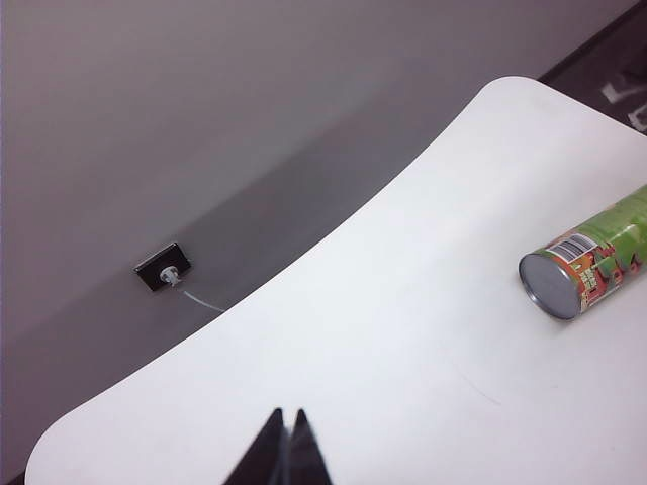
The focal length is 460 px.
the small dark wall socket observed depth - 86 cm
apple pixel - not in frame
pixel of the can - [597, 253]
